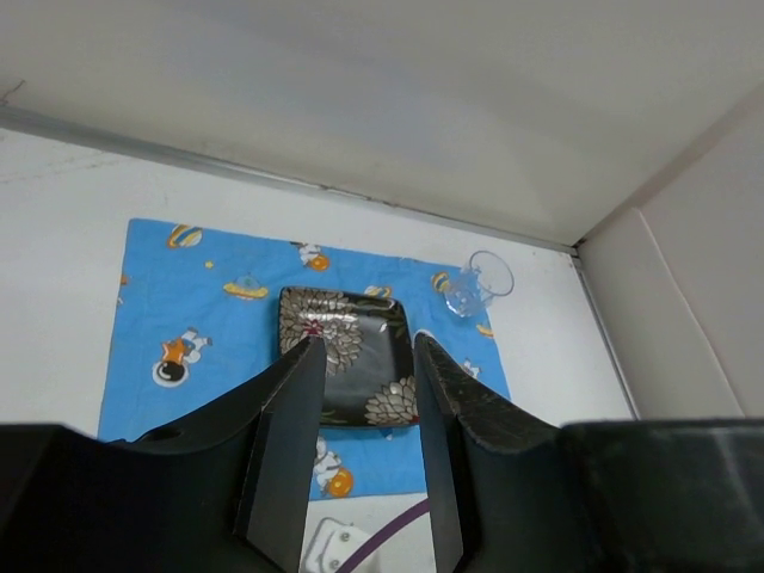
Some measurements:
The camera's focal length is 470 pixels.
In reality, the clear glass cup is 6.9 centimetres wide.
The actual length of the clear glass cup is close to 11.9 centimetres.
